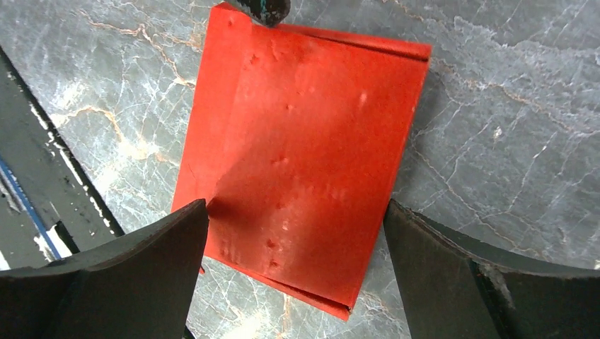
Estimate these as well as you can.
Weighing the point at (344, 215) against the point at (47, 18) for camera distance, the nearer is the point at (344, 215).
The camera sees the box at (304, 156) at a depth of 140mm.
From where the picture was taken, the point at (560, 255) is about 142mm away.
As the crow flies, the point at (61, 176) to the box at (304, 156) is 218mm.
The depth of the point at (510, 116) is 144mm.
Between the point at (460, 162) and the point at (61, 176), the one that lies farther from the camera is the point at (61, 176).
